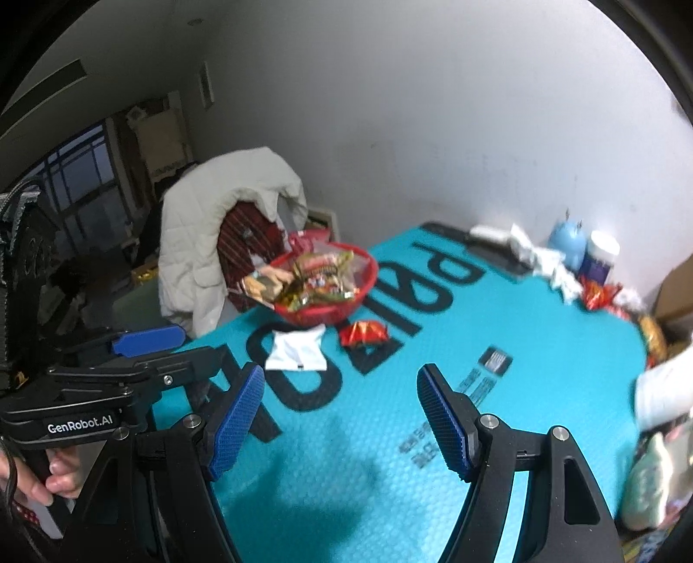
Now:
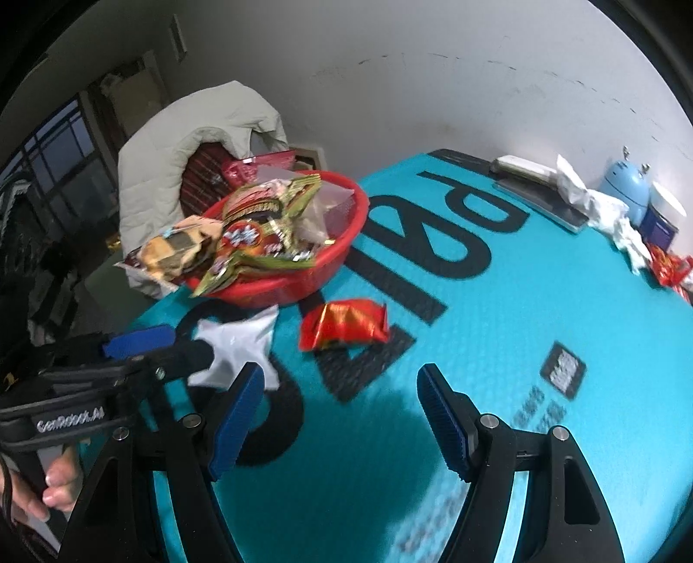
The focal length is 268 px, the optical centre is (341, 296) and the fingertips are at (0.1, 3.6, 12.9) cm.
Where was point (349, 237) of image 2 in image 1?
[367, 287]
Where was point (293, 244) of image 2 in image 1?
[344, 288]
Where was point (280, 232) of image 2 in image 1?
[338, 282]
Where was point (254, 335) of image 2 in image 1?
[313, 339]
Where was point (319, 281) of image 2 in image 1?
[348, 312]
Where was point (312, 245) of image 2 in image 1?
[349, 290]
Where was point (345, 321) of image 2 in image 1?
[366, 331]
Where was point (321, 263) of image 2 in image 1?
[354, 300]
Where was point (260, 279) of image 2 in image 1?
[322, 306]
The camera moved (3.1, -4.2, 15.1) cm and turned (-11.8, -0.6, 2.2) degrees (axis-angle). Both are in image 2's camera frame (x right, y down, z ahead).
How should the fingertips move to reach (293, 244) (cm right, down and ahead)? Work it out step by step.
Same point in image 1: (344, 288)
Lens distortion: small
With the camera's turn undone = (344, 288) rotated by (11.8, 0.6, -2.2) degrees = (346, 231)
Disparity in x = 346 - 293 = 53 px
Pixels from centre = 346 - 341 = 5 px
Depth = (focal length × move right - pixels from centre × move ahead) / disparity = (268 × 3.1 - 5 × 15.1) / 53 = (830.8 - 75.5) / 53 = 755.3 / 53 = 14.3 cm
Right of the camera = (x - centre x) × depth / focal length = (293 - 341) × 14.3 / 268 = -2.6 cm
Down from the camera = (y - centre y) × depth / focal length = (244 - 296) × 14.3 / 268 = -2.8 cm
Offset = (right, down, depth) - fingertips = (-2.6, -2.8, 14.3) - (0.1, 3.6, 12.9) = (-2.7, -6.4, 1.4) cm
Between the fingers? no
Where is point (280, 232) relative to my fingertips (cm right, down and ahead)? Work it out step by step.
Same point in image 1: (338, 282)
Lens distortion: small
With the camera's turn undone = (338, 282) rotated by (11.8, 0.6, -2.2) degrees = (339, 225)
Disparity in x = 339 - 280 = 59 px
Pixels from centre = 339 - 341 = -2 px
Depth = (focal length × move right - pixels from centre × move ahead) / disparity = (268 × 3.1 - (-2) × 15.1) / 59 = (830.8 - (-30.2)) / 59 = 861 / 59 = 14.6 cm
Right of the camera ≈ -3.5 cm
Down from the camera ≈ -3.6 cm
Offset = (right, down, depth) - fingertips = (-3.5, -3.6, 14.6) - (0.1, 3.6, 12.9) = (-3.6, -7.2, 1.7) cm
Between the fingers? no
